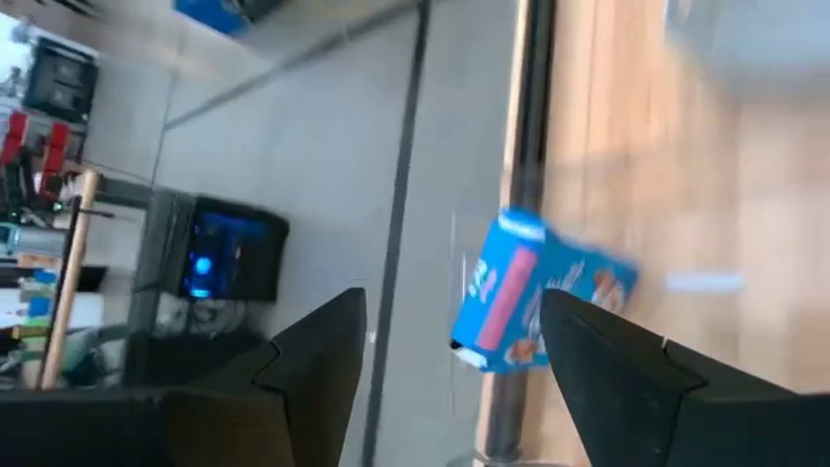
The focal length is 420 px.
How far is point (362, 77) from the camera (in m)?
2.028
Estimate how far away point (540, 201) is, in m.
0.341
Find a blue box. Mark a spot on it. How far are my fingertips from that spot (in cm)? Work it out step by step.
Where the fingertips would meet: at (457, 310), depth ≈ 11.0 cm
Blue box: at (532, 261), depth ≈ 20.4 cm
Ahead = object depth - fingertip depth = 20.4 - 11.0 = 9.4 cm
Right of the fingertips ≈ 4.5 cm
Down from the fingertips ≈ -0.7 cm
Total distance = √(ahead² + right² + down²) = √(9.4² + 4.5² + (-0.7)²) = 10.4 cm
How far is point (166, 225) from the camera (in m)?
2.052
